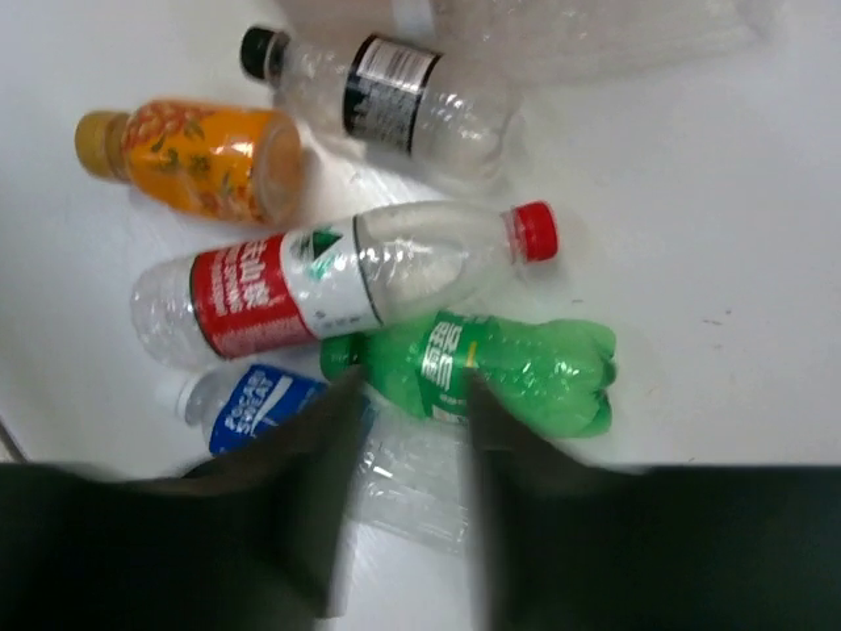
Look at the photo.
How far left or right should I steer the arm to line up with the green bottle at pixel 549,371?
1) 6.2 cm to the right
2) 6.2 cm to the left
=> 1) 6.2 cm to the right
How far left or right should I steer the arm to line up with the orange bottle at pixel 226,163?
1) 10.0 cm to the left
2) 10.0 cm to the right
=> 1) 10.0 cm to the left
How far left or right should I steer the arm to line up with the black cap at pixel 264,45?
1) 8.8 cm to the right
2) 8.8 cm to the left
=> 2) 8.8 cm to the left
If the end effector travels 4.1 cm straight along where it's pointed, does it stop short of the green bottle at pixel 549,371?
1) Yes
2) No
=> 1) Yes
Camera distance of the black cap at pixel 264,45?
1) 53.6 cm
2) 101.7 cm
3) 28.2 cm
4) 192.9 cm
=> 3) 28.2 cm
